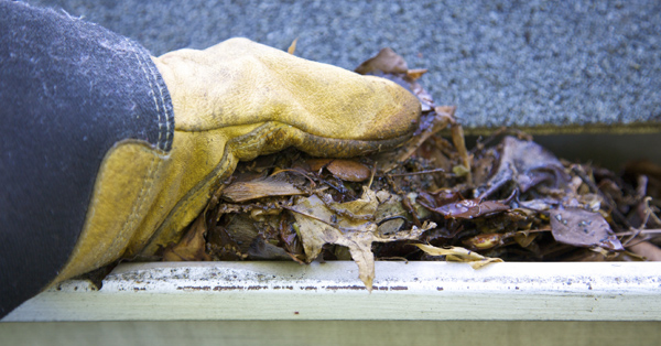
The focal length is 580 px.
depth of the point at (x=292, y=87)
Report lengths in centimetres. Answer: 32.6
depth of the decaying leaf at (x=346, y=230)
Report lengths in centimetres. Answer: 32.5
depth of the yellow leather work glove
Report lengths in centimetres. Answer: 31.2
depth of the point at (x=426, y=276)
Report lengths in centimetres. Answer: 31.6
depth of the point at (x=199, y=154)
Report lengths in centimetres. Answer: 31.0
